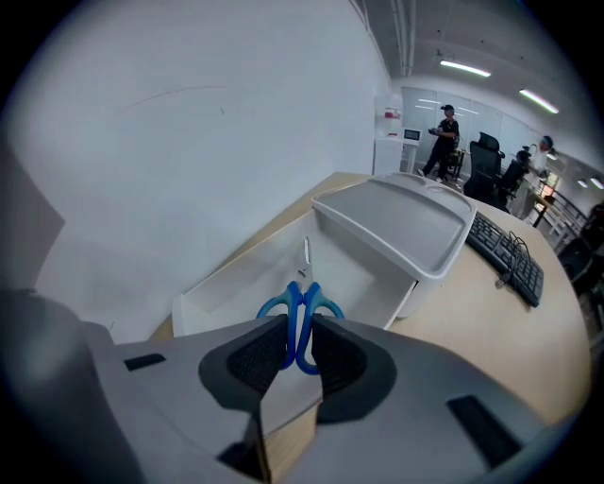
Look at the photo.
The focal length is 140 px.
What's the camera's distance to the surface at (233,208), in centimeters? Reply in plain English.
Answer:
The distance from the camera to the surface at (233,208) is 26.0 centimetres.
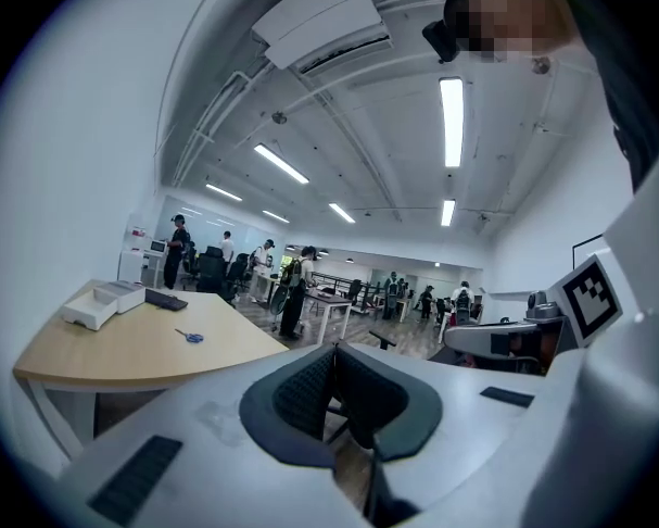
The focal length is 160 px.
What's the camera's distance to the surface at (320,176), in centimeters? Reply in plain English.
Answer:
The distance from the camera to the surface at (320,176) is 404.0 centimetres.
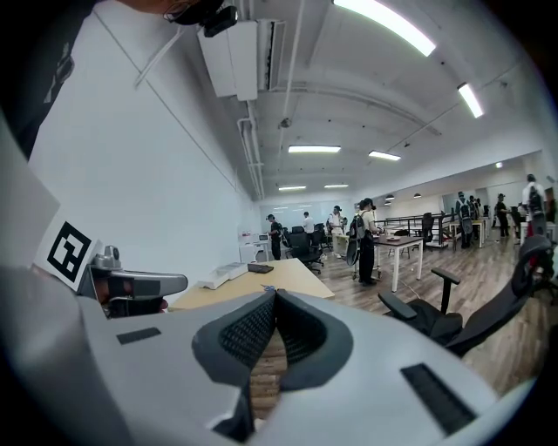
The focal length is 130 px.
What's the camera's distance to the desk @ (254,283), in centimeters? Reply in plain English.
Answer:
The distance from the camera to the desk @ (254,283) is 95.3 centimetres.
